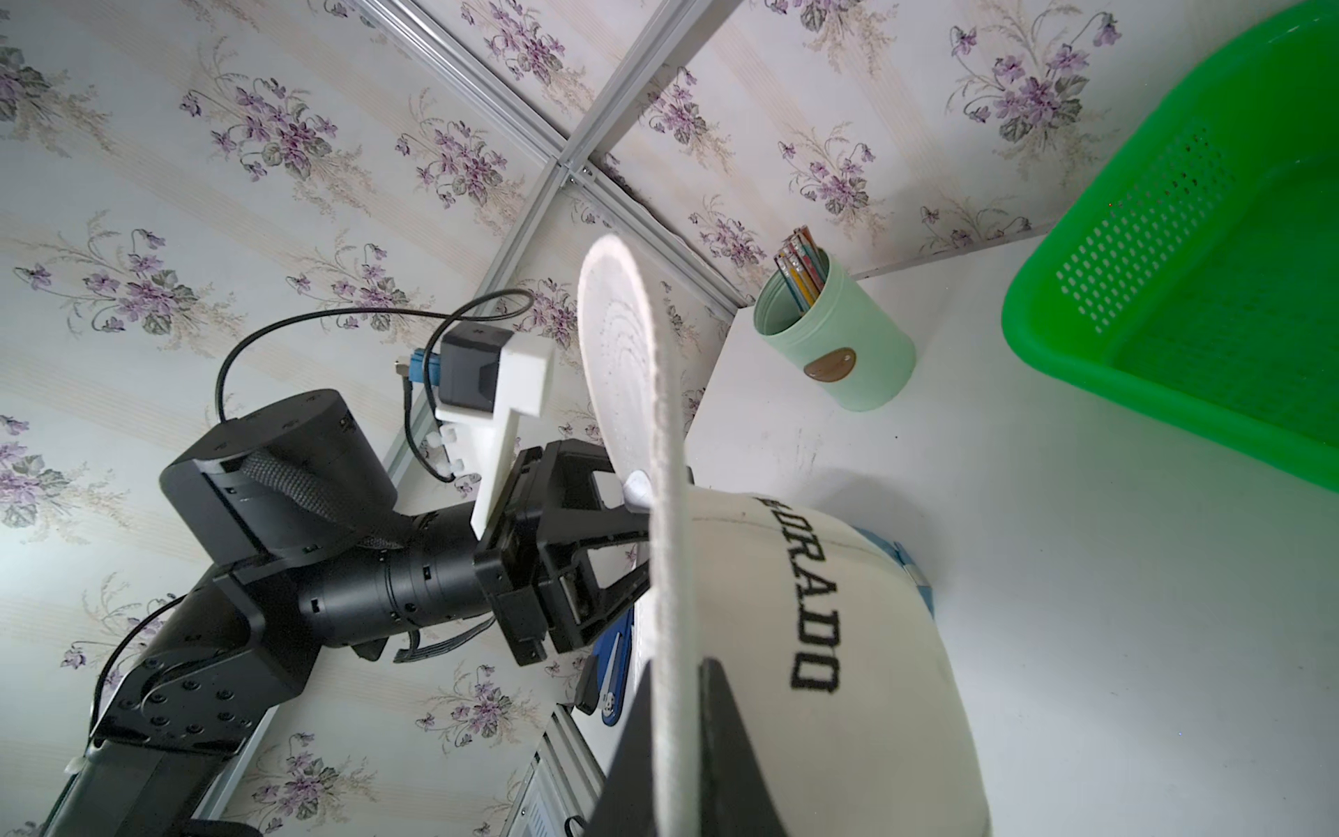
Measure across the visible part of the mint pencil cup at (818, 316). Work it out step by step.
Physical size ≈ 18.1 cm
Endpoints: (772, 276), (901, 388)
Size in pixels = sqrt((901 - 772)^2 + (388 - 276)^2) = 171 px
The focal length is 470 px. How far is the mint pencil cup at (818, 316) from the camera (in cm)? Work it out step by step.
Depth = focal length * physical size / size in pixels = 470 * 18.1 / 171 = 49.7 cm
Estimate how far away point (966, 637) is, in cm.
37.0
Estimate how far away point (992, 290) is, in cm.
48.7
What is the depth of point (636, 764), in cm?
6.7
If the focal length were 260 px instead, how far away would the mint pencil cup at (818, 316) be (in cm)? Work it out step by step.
Depth = focal length * physical size / size in pixels = 260 * 18.1 / 171 = 27.5 cm
